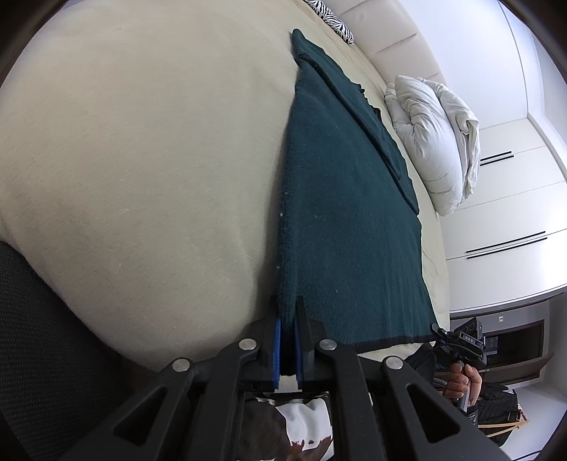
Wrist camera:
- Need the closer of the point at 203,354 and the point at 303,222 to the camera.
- The point at 203,354
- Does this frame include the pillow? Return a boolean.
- True
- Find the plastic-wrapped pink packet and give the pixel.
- No plastic-wrapped pink packet in view
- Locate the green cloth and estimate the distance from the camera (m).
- 347,220, 0.211 m
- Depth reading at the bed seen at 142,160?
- 0.077 m
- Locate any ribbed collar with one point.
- No ribbed collar in view
